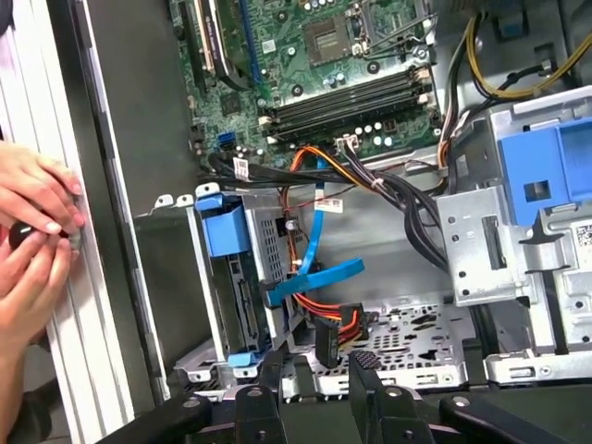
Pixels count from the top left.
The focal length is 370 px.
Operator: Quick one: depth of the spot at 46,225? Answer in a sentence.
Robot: The camera is 0.42 meters from the spot at 46,225.
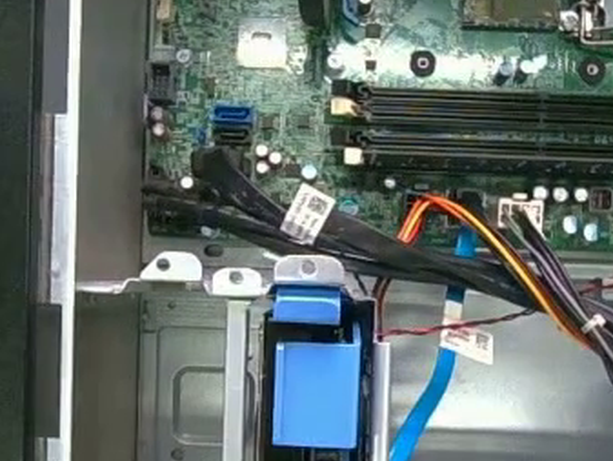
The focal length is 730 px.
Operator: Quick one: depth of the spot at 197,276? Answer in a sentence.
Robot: The camera is 0.18 meters from the spot at 197,276.
